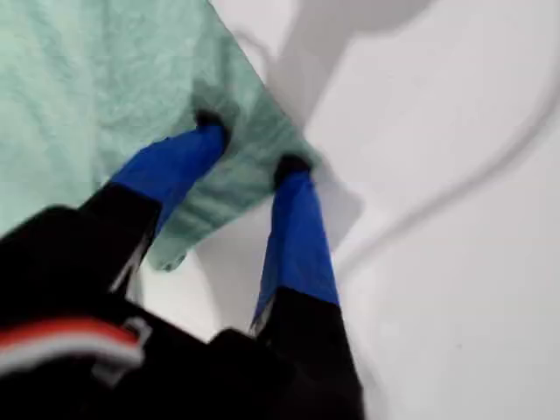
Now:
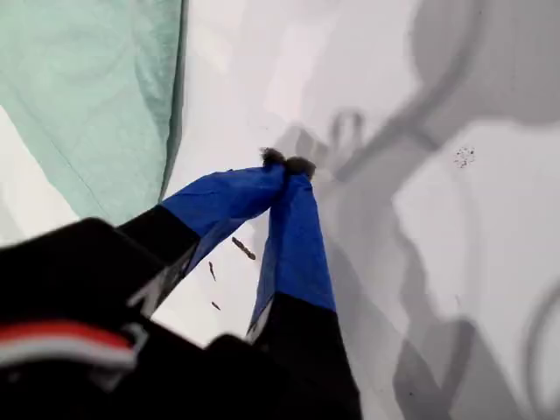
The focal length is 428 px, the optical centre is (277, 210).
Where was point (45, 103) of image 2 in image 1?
out of view
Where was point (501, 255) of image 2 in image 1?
out of view
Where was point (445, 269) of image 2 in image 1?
out of view
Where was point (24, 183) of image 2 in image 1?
out of view
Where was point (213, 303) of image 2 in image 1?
out of view
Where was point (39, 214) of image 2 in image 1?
out of view
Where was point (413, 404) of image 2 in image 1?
out of view
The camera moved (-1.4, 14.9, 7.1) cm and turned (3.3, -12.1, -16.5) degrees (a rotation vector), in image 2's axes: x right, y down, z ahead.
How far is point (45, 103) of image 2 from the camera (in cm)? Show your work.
Same point in image 1: out of view, so can't triangulate
Estimated depth ≈ 32.8 cm
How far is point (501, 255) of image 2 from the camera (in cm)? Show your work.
Same point in image 1: out of view, so can't triangulate
Estimated depth ≈ 16.3 cm
